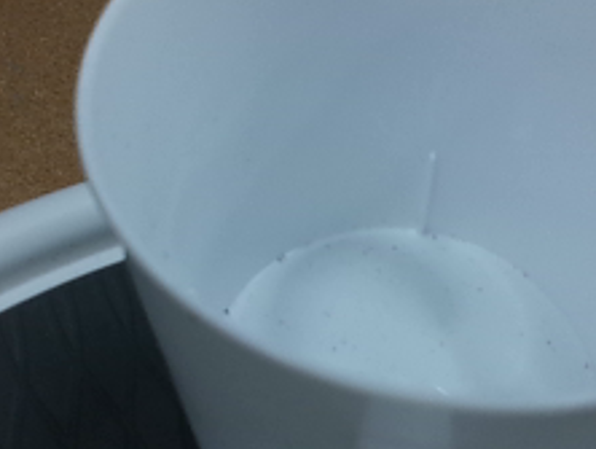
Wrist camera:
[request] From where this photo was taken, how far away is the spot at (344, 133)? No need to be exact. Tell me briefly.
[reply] About 131mm.
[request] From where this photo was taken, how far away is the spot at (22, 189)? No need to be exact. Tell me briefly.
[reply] About 425mm.
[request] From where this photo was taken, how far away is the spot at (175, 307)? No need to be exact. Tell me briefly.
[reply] About 64mm.
